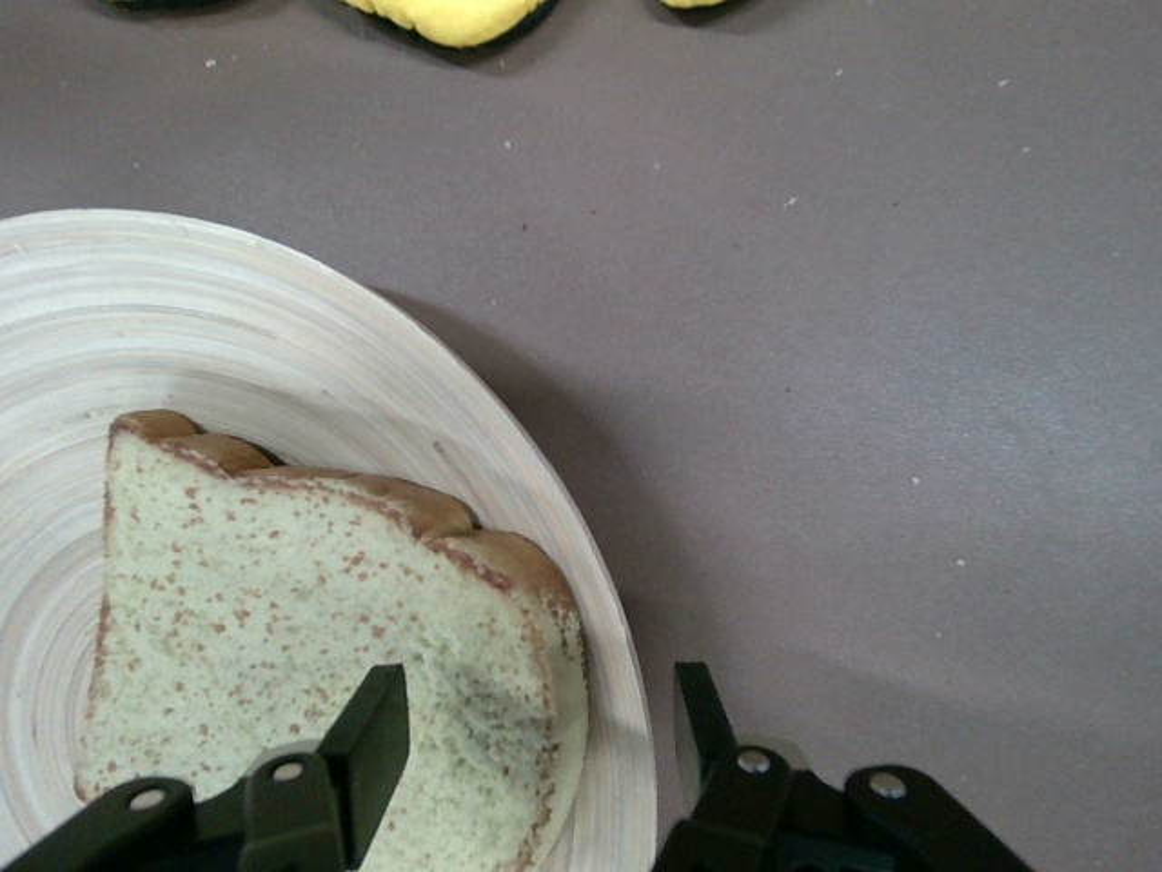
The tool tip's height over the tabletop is 2 in.
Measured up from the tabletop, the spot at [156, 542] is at 2 in.
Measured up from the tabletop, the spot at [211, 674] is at 2 in.
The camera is 8 in above the tabletop.
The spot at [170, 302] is 2 in above the tabletop.
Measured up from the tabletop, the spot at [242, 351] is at 2 in.
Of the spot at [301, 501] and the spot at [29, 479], the spot at [29, 479] is lower.
